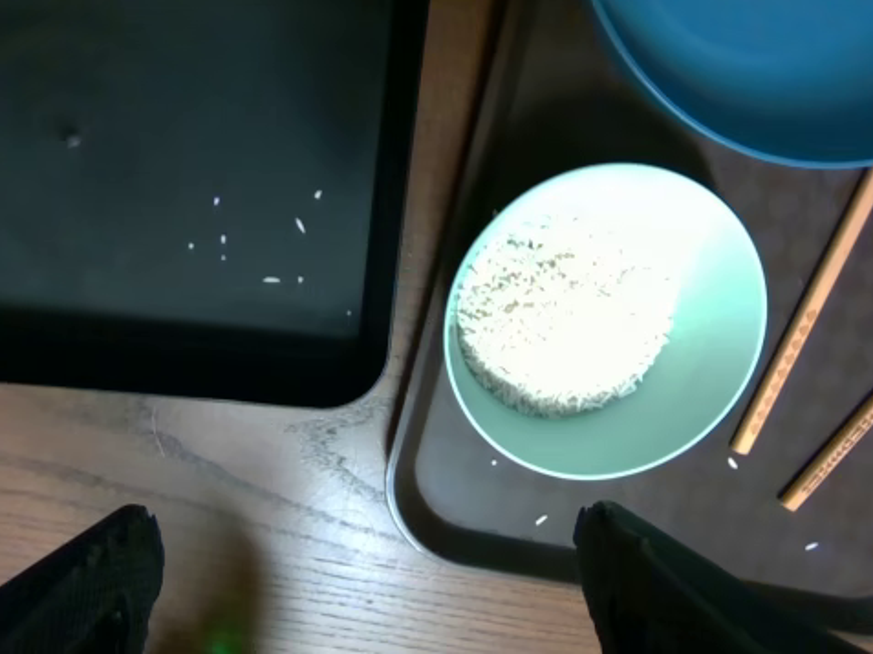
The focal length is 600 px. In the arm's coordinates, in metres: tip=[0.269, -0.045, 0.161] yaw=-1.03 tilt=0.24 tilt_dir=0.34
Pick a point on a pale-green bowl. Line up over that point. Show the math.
Pale-green bowl: pixel (601, 444)
Where the gripper would land: (342, 316)
Offset right in the image ≈ 0.107 m
Offset up in the image ≈ -0.047 m
Image right, in the arm's axes = (cos(yaw), sin(yaw)) = (cos(-1.03), sin(-1.03)) = (0.515, -0.857)
Image up, in the arm's axes = (-sin(yaw), cos(yaw)) = (0.857, 0.515)
Move = offset right × image right + offset up × image up = 0.107 × (0.515, -0.857) + (-0.047) × (0.857, 0.515) = (0.015, -0.116) m
Goal = tip + move = (0.269, -0.045) + (0.015, -0.116) = (0.284, -0.161) m
Distance to move = √(0.015² + (-0.116)²) = 0.117 m
Lined up before the move (within 0.02 m)? 0.117 ≥ 0.02, so no
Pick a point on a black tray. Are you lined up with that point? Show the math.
Black tray: pixel (19, 138)
Where the gripper would land: (342, 316)
Offset right in the image ≈ -0.131 m
Offset up in the image ≈ 0.073 m
Image right, in the arm's axes = (cos(yaw), sin(yaw)) = (cos(-1.03), sin(-1.03)) = (0.515, -0.857)
Image up, in the arm's axes = (-sin(yaw), cos(yaw)) = (0.857, 0.515)
Move = offset right × image right + offset up × image up = -0.131 × (0.515, -0.857) + 0.073 × (0.857, 0.515) = (-0.005, 0.150) m
Goal = tip + move = (0.269, -0.045) + (-0.005, 0.150) = (0.264, 0.105) m
Distance to move = √((-0.005)² + 0.150²) = 0.150 m
Lined up (within 0.02 m)? 0.150 ≥ 0.02, so no
